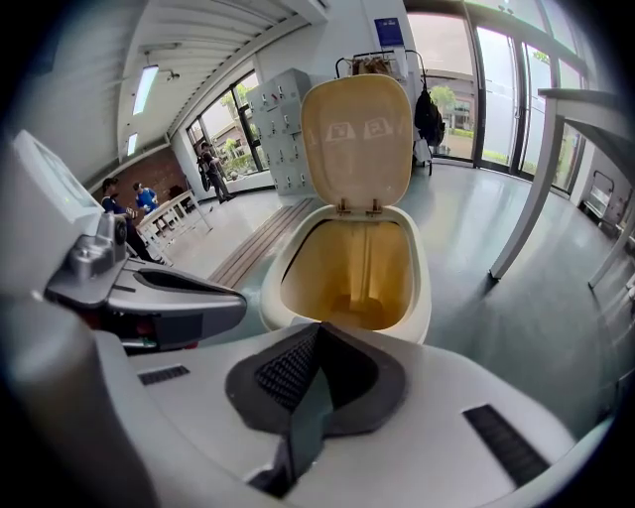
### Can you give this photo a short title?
Gripper facing a bin in a bright room

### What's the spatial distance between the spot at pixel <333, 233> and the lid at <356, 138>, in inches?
around 8.1 in

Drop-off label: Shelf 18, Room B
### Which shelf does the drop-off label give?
The label says shelf 18.

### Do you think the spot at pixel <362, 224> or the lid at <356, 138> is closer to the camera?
the lid at <356, 138>

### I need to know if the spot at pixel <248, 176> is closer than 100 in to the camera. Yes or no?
no

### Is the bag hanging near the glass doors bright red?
No, it's black

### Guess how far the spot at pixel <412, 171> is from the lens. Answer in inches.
around 62.5 in

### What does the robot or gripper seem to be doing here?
Probably using an open bin

